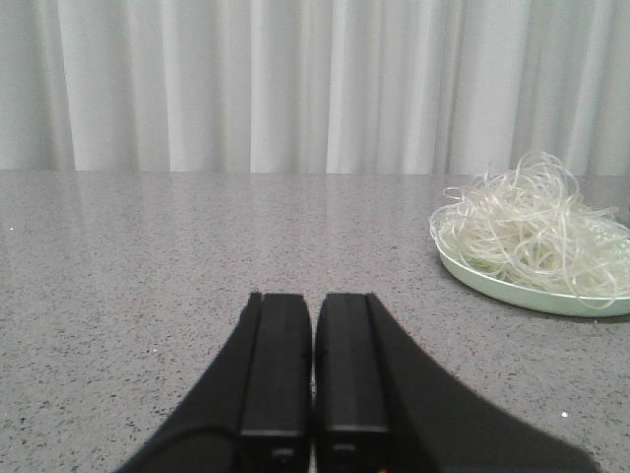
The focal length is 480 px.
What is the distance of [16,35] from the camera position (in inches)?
29.67

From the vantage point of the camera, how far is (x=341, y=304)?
11.2cm

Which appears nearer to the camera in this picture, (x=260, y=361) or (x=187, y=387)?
(x=260, y=361)

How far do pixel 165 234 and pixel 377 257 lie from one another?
22.5 centimetres

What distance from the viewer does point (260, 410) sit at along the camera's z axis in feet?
0.248

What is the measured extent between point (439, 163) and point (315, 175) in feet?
0.726

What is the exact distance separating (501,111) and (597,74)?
155mm

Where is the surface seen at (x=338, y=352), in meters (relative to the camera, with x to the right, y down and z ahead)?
(0.004, 0.027, 0.094)

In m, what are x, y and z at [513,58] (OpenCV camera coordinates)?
(0.306, -0.241, 0.753)

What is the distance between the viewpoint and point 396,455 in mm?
73

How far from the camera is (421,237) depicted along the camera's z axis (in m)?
0.511

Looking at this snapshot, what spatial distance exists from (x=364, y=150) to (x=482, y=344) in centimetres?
53.3

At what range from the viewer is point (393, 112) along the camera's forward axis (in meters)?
0.799

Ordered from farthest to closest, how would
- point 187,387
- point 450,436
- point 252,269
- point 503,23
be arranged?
point 503,23
point 252,269
point 187,387
point 450,436

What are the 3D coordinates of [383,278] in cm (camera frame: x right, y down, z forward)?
(5.8, 5.4, 41.1)

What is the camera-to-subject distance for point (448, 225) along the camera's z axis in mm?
423

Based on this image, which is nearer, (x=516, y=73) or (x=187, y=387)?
(x=187, y=387)

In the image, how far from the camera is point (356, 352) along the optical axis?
3.72 inches

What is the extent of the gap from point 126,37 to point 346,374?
31.41 inches

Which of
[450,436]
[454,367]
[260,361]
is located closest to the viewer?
[450,436]

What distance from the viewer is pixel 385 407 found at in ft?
0.263

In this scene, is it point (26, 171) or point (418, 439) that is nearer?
point (418, 439)

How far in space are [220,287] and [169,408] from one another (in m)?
0.145
